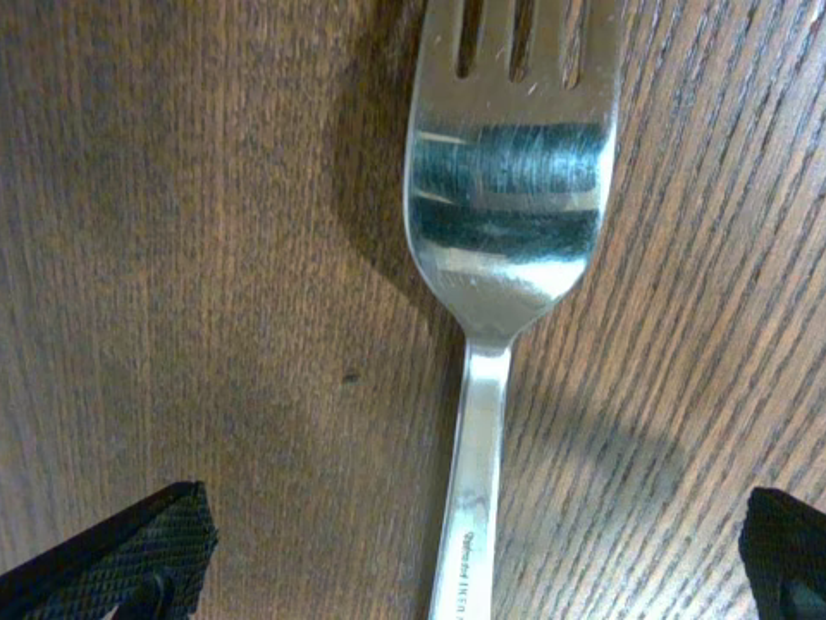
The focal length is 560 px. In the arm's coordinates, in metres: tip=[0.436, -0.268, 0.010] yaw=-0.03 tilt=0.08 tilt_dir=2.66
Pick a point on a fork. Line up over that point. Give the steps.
Fork: at (508, 157)
Where the gripper would land: (474, 475)
Gap right in the image ≈ 0.004 m
Gap up in the image ≈ 0.057 m
Image right, in the arm's axes = (cos(yaw), sin(yaw)) = (cos(-0.03), sin(-0.03)) = (1.000, -0.030)
Image up, in the arm's axes = (-sin(yaw), cos(yaw)) = (0.030, 1.000)
Move = gap right × image right + gap up × image up = 0.004 × (1.000, -0.030) + 0.057 × (0.030, 1.000) = (0.006, 0.057) m
New position = tip + move = (0.436, -0.268) + (0.006, 0.057) = (0.442, -0.211) m
Distance to move = √(0.006² + 0.057²) = 0.057 m
Lined up before moving (within 0.02 m)? 0.057 ≥ 0.02, so no
